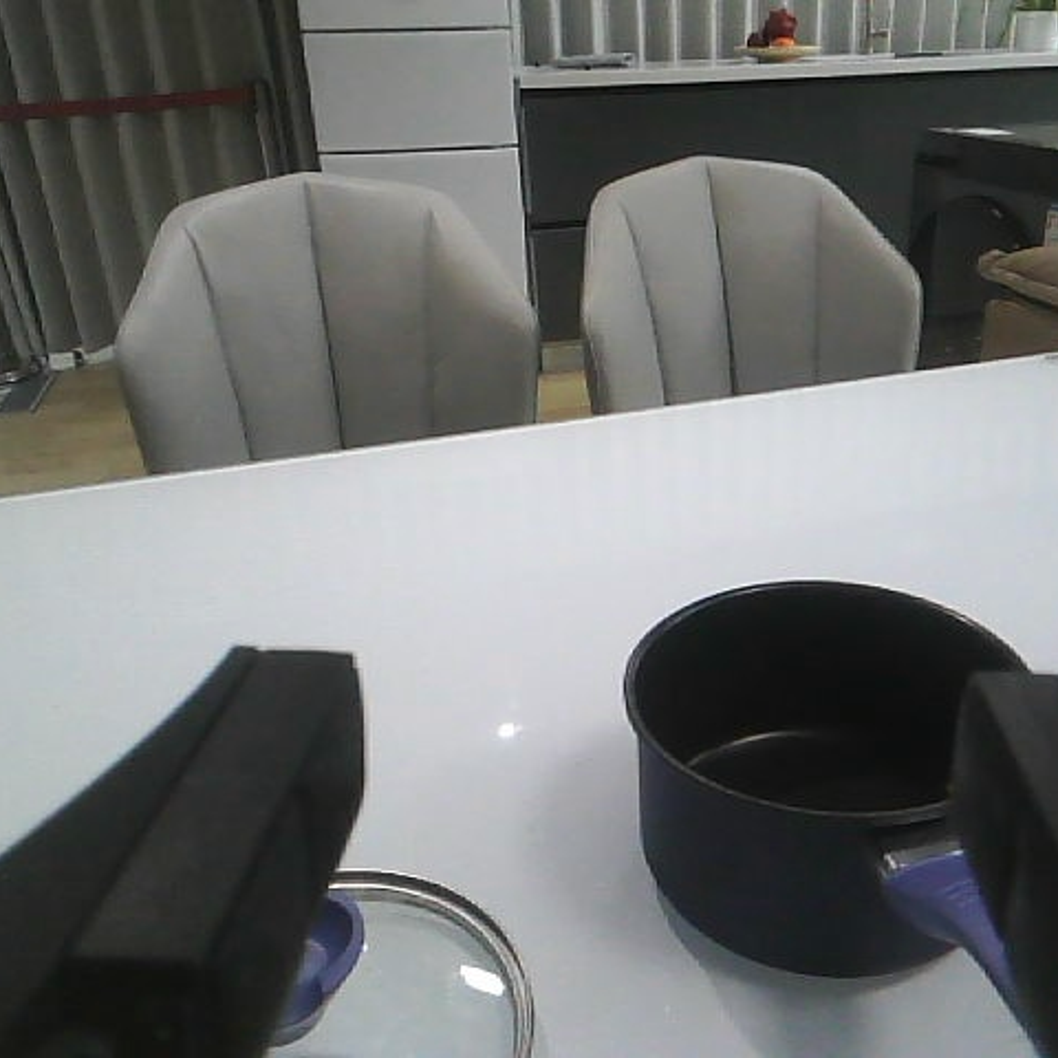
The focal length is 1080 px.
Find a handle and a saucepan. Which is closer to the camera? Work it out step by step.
Handle: at (935, 893), depth ≈ 34.4 cm
Saucepan: at (792, 706), depth ≈ 54.5 cm
Comparison: 34.4 < 54.5
Closer: handle
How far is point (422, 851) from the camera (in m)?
0.488
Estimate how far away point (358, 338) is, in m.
1.385
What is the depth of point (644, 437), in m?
0.961
